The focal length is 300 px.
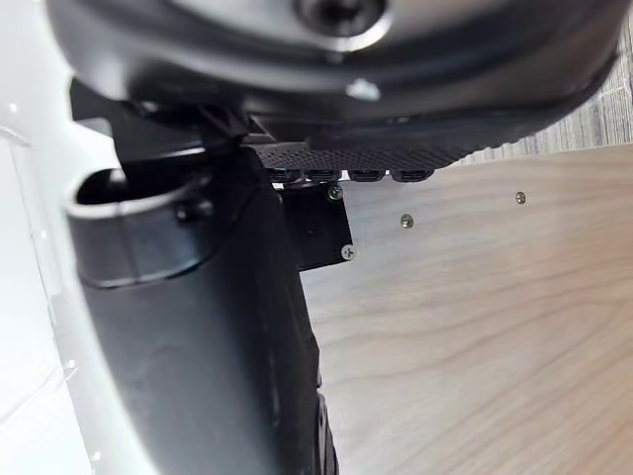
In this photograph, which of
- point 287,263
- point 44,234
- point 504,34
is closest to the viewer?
point 504,34

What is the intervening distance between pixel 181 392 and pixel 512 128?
72 millimetres

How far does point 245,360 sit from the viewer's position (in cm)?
4.6

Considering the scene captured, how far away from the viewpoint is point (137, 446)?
0.14 metres

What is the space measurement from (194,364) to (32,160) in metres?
0.16

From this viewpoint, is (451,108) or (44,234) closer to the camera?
(451,108)

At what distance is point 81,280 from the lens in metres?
0.05

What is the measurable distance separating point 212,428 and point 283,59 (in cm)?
5.7

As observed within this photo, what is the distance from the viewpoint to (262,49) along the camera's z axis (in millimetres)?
41

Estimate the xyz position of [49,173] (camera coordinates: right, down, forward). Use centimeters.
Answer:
(-12.8, -3.3, 13.8)

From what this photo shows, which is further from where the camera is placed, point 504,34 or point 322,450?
point 322,450

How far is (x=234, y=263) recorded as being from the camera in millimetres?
45

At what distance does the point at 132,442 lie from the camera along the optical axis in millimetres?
145

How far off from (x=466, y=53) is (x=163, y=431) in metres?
0.07

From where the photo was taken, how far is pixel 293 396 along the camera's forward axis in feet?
0.18

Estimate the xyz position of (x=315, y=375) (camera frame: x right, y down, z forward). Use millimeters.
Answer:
(-2, 30, 67)

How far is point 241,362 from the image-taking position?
46 millimetres

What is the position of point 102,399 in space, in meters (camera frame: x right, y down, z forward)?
(-0.110, 0.078, 0.147)

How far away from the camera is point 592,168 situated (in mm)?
192

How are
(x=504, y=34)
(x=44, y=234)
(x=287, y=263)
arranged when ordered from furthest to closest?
(x=44, y=234)
(x=287, y=263)
(x=504, y=34)

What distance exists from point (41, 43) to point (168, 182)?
16.4 centimetres

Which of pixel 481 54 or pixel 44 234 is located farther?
pixel 44 234

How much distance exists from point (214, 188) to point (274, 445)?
4.3cm
